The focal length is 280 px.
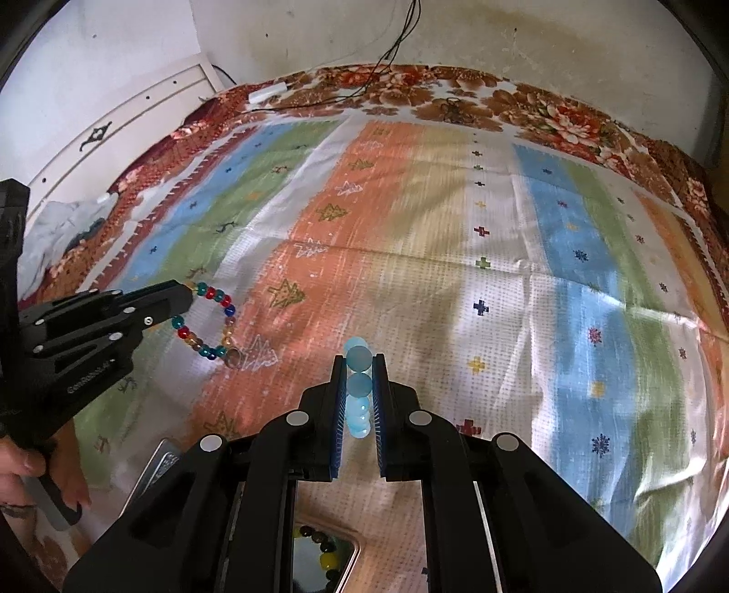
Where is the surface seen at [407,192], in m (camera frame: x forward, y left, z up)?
(0.369, -0.061, 0.148)

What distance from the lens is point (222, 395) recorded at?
0.220 metres

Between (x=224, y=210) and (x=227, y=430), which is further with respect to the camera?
(x=224, y=210)

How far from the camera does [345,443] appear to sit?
192mm

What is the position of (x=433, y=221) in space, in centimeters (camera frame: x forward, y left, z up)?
(32.7, -8.7, 9.6)

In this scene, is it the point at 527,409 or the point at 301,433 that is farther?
the point at 527,409

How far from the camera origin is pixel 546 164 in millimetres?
422

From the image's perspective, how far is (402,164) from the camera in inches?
16.47

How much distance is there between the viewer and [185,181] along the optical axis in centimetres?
47.9

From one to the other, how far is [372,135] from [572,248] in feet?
1.371

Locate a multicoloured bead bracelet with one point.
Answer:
[207, 319]

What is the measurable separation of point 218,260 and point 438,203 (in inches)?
11.63

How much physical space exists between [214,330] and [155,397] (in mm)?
99

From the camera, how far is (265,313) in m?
0.270

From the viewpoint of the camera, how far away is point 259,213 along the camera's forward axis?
1.206 feet

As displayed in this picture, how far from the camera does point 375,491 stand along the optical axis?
166 millimetres

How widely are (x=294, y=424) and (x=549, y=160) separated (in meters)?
0.634

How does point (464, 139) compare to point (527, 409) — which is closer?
point (527, 409)
